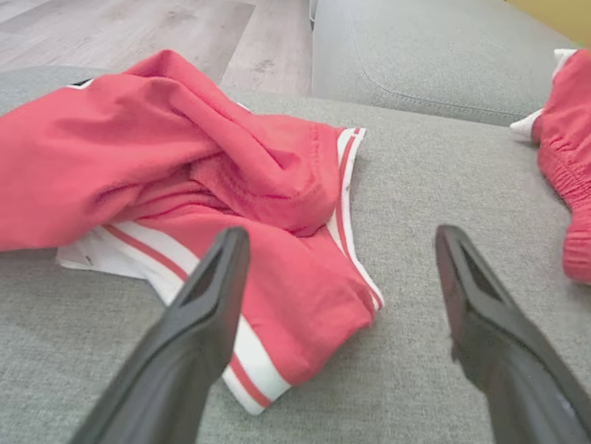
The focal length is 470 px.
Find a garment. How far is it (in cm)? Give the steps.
Position in the image: (131, 164)
Edges: (3, 116), (379, 308)
Size in the image = sqrt((379 - 3)**2 + (308 - 116)**2) = 422 px
Actual size ~ 17.5 cm
Distance = focal length * actual size / size in the image = 470 * 17.5 / 422 = 19.5 cm
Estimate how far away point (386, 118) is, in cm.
40.5
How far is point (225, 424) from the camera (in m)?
0.159
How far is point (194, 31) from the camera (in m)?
1.718
